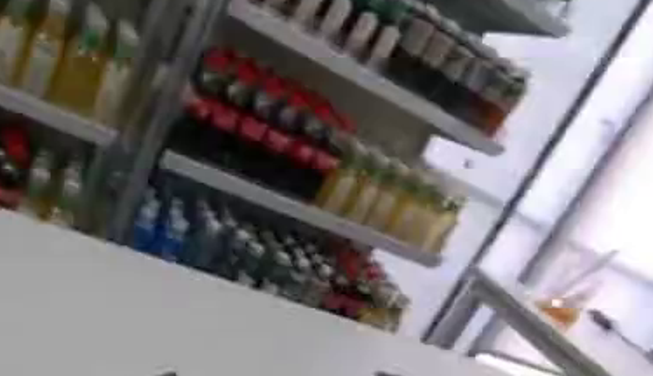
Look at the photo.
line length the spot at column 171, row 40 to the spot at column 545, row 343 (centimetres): 105
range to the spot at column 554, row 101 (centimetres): 249
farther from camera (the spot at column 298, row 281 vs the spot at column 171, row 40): spot at column 298, row 281
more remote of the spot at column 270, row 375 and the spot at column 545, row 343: spot at column 545, row 343
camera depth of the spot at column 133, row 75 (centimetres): 117
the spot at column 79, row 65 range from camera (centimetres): 114
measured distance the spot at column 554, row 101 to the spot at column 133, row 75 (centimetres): 185
